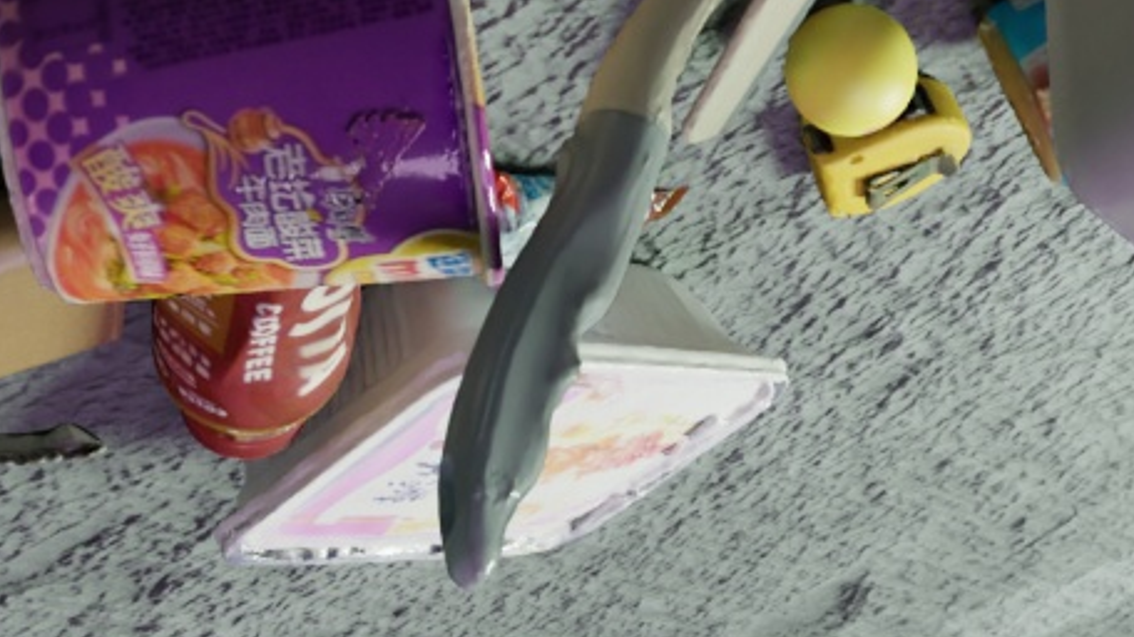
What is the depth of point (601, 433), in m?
0.746
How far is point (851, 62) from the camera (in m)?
0.671
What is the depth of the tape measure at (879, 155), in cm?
77.3
